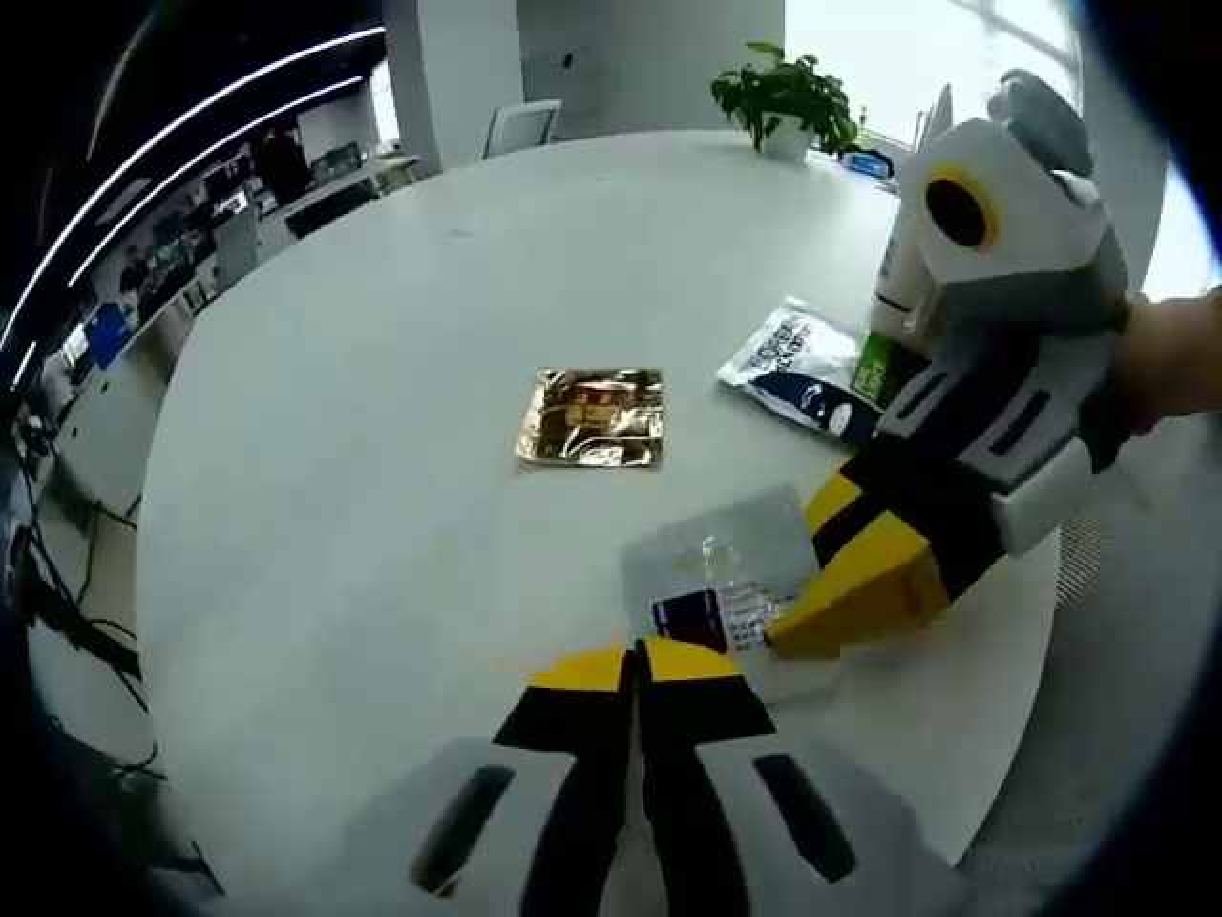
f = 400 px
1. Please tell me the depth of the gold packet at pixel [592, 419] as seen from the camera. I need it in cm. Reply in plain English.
The distance from the camera to the gold packet at pixel [592, 419] is 18.5 cm.
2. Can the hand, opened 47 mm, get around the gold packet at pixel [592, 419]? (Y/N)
N
